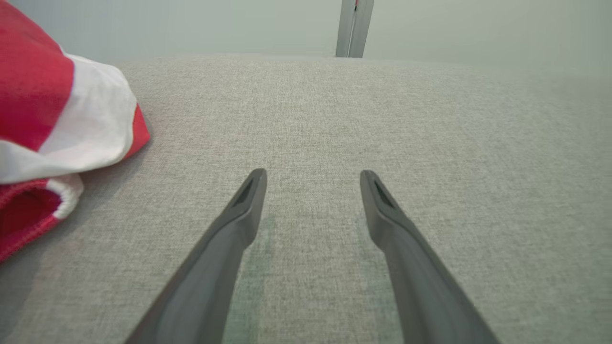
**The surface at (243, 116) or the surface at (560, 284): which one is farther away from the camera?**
The surface at (243, 116)

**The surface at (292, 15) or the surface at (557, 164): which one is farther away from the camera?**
The surface at (292, 15)

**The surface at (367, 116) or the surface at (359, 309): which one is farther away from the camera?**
The surface at (367, 116)

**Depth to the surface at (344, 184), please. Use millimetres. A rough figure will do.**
138 millimeters

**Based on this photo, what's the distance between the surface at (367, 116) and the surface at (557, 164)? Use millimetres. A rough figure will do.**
140 millimeters

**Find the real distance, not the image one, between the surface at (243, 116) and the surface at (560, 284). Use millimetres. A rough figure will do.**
211 millimeters

